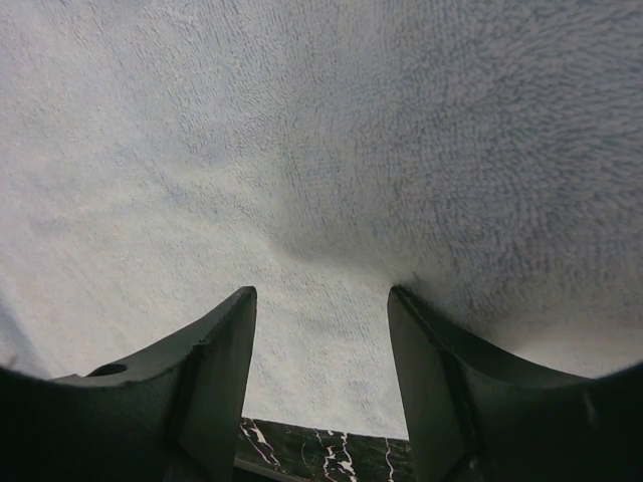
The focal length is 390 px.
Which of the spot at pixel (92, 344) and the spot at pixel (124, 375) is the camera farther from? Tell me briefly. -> Farther: the spot at pixel (92, 344)
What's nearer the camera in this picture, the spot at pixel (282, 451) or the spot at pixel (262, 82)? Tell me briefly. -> Closer: the spot at pixel (262, 82)
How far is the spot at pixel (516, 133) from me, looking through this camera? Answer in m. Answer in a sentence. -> Its depth is about 0.107 meters.
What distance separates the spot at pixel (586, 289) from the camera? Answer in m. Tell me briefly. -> Looks like 0.122 meters.
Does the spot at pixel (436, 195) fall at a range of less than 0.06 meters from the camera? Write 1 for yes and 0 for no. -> 0
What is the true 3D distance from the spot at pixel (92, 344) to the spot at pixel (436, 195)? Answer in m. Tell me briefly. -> 0.301 meters
